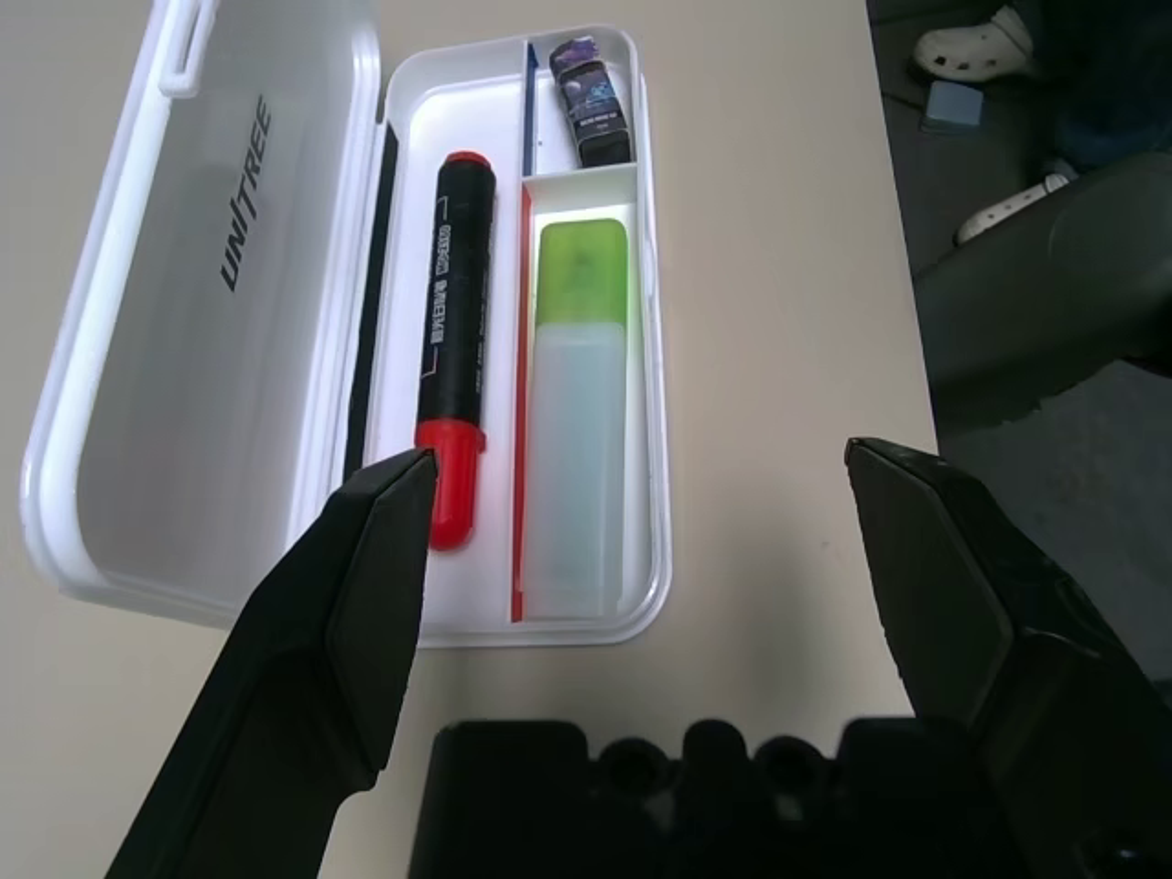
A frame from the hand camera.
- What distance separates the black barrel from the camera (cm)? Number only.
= 20.5
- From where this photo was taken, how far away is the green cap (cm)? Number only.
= 21.5
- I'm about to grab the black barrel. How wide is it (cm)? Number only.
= 1.7
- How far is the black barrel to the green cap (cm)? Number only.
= 4.5
